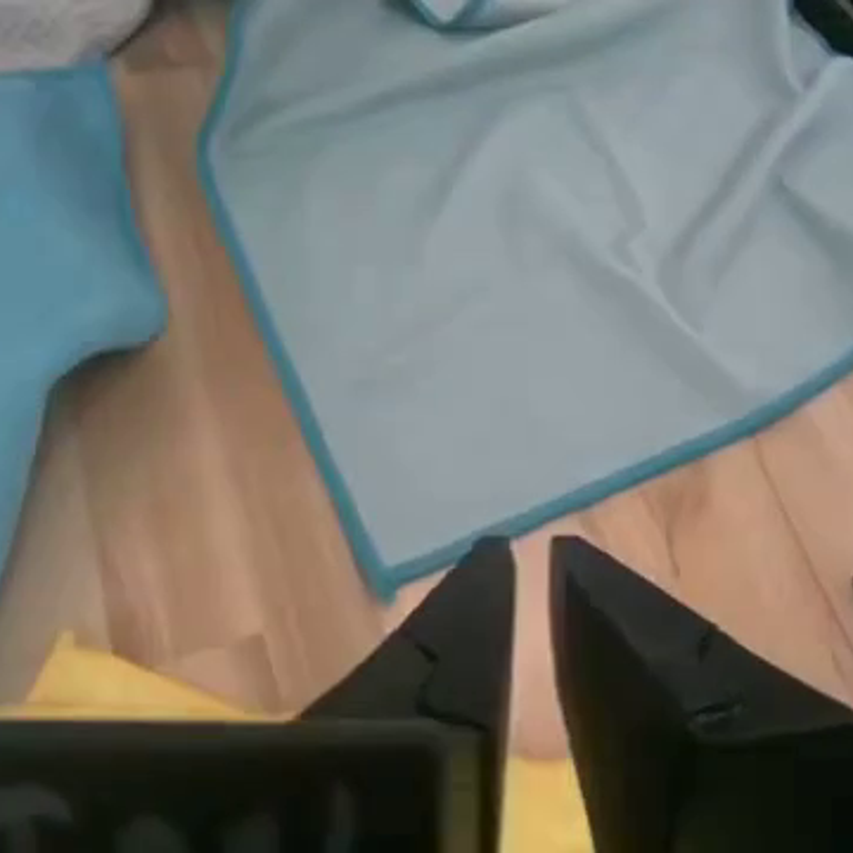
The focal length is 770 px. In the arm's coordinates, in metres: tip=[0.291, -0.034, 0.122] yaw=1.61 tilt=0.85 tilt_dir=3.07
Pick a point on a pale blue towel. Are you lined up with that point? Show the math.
Pale blue towel: pixel (591, 223)
Going straight down, the gripper lands at: (433, 705)
Error right in the picture ≈ 0.066 m
Error up in the picture ≈ 0.199 m
Picture right, in the arm's axes = (cos(yaw), sin(yaw)) = (cos(1.61), sin(1.61)) = (-0.039, 0.999)
Picture up, in the arm's axes = (-sin(yaw), cos(yaw)) = (-0.999, -0.039)
Move = error right × picture right + error up × picture up = 0.066 × (-0.039, 0.999) + 0.199 × (-0.999, -0.039) = (-0.201, 0.058) m
Goal = tip + move = (0.291, -0.034) + (-0.201, 0.058) = (0.090, 0.024) m
Distance to move = √((-0.201)² + 0.058²) = 0.209 m
Lined up (within 0.02 m)? 0.209 ≥ 0.02, so no
